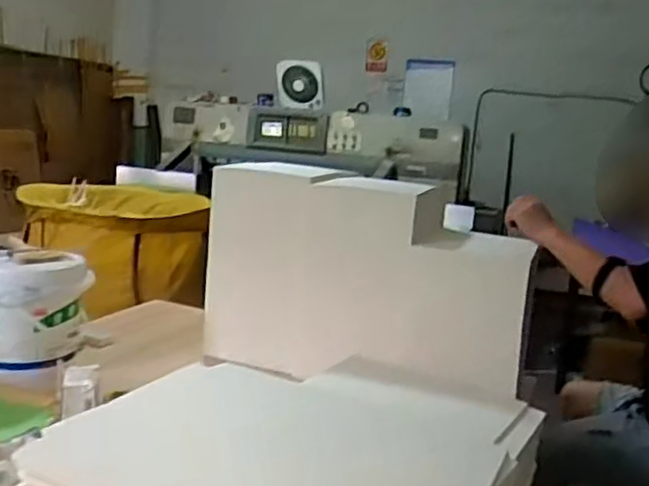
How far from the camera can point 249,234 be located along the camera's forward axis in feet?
5.344

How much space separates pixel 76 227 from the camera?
255.7 cm

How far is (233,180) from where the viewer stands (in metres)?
1.611

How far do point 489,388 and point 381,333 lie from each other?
26.6cm

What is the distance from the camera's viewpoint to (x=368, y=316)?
156.1cm

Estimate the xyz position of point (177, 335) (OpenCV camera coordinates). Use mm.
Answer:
(-390, 245, 1811)

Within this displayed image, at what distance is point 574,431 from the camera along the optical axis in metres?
1.440

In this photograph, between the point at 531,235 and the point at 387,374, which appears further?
the point at 387,374

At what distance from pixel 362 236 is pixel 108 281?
1.393 meters

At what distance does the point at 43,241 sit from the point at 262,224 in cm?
131.9

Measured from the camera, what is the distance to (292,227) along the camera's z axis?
1.599 meters

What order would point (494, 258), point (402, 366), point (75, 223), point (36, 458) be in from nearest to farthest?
point (36, 458) < point (494, 258) < point (402, 366) < point (75, 223)

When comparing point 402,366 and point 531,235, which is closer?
point 531,235

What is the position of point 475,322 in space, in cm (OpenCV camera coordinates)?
(31.6, 16.6, 143.5)

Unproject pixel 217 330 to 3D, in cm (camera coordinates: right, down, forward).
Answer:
(-26.3, 21.5, 167.8)

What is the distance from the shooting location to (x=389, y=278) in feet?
4.971

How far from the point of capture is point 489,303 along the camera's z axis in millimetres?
1420

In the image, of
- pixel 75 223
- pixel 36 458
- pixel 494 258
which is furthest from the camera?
pixel 75 223

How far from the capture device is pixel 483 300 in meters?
1.422

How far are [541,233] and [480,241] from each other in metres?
0.122

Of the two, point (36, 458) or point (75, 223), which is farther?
point (75, 223)

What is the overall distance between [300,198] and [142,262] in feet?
4.003

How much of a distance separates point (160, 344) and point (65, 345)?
315 millimetres
